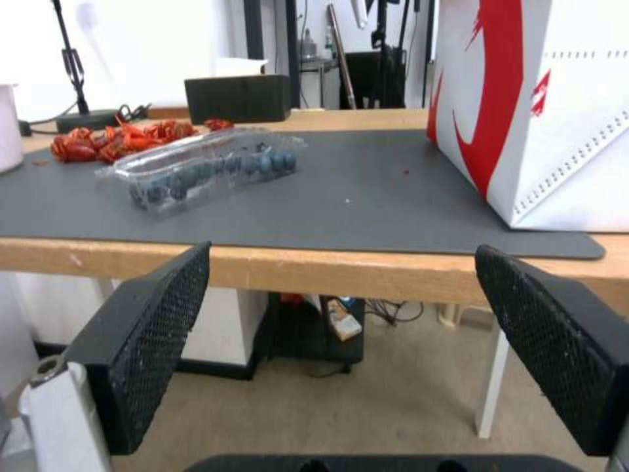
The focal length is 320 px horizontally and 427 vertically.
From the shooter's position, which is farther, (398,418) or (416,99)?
(416,99)

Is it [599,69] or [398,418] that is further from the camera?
[398,418]

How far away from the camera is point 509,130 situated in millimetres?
245

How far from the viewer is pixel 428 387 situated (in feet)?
3.749

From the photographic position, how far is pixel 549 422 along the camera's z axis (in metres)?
1.025

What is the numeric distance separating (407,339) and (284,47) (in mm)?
1081

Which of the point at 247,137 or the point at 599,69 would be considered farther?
the point at 247,137

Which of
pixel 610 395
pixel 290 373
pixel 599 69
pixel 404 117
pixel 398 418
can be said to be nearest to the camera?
pixel 610 395

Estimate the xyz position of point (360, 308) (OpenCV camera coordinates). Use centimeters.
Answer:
(19.2, 22.2, 136.3)

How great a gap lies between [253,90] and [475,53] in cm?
52.3

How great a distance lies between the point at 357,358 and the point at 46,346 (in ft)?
4.228

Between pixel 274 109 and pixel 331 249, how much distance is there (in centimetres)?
54.0

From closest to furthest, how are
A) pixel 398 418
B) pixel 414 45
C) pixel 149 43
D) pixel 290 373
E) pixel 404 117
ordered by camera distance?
pixel 404 117 → pixel 149 43 → pixel 398 418 → pixel 290 373 → pixel 414 45

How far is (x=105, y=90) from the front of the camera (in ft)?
3.028

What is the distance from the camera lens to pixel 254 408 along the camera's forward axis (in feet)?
3.598

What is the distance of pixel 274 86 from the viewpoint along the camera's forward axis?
2.307 ft

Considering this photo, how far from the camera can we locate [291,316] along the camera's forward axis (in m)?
1.326

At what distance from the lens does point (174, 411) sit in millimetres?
1096

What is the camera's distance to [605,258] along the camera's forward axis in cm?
21.5

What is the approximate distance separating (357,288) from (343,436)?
893mm

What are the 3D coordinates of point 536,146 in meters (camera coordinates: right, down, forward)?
(0.158, -0.050, 0.225)

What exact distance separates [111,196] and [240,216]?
0.172 metres

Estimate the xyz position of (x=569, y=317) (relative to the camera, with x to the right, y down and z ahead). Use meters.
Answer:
(0.063, 0.014, 0.078)
